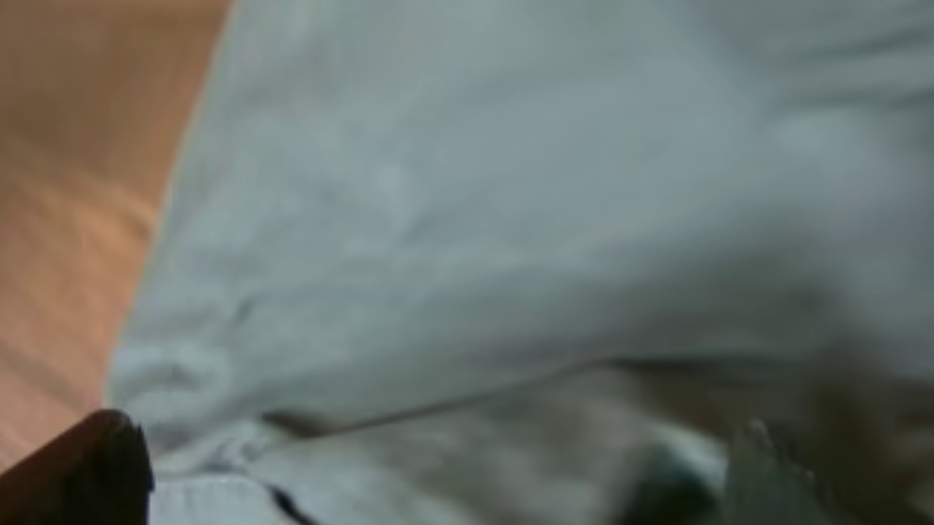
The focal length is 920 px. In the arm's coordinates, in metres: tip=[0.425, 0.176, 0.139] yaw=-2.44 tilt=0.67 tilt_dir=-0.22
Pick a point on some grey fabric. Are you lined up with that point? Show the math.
Grey fabric: at (720, 100)
Going straight down, the gripper lands at: (698, 318)
Offset right in the picture ≈ 0.007 m
Offset up in the picture ≈ 0.054 m
Picture right, in the arm's axes = (cos(yaw), sin(yaw)) = (cos(-2.44), sin(-2.44)) = (-0.764, -0.645)
Picture up, in the arm's axes = (-sin(yaw), cos(yaw)) = (0.645, -0.764)
Move = offset right · picture right + offset up · picture up = 0.007 · (-0.764, -0.645) + 0.054 · (0.645, -0.764) = (0.029, -0.046) m
New position = tip + move = (0.425, 0.176) + (0.029, -0.046) = (0.454, 0.130) m
Distance to move = √(0.029² + (-0.046)²) = 0.054 m
Lined up (within 0.02 m)? 0.054 ≥ 0.02, so no
